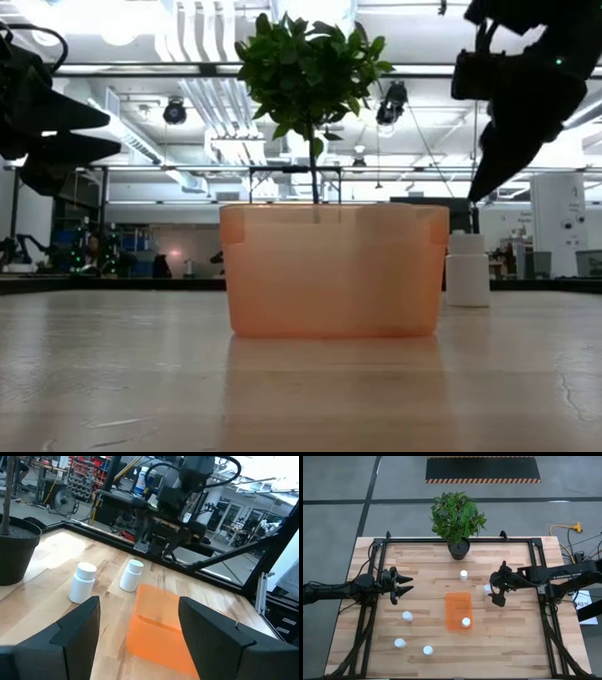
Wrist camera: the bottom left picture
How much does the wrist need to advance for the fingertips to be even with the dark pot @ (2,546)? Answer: 21 centimeters
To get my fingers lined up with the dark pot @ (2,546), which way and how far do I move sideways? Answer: Left by 20 centimeters
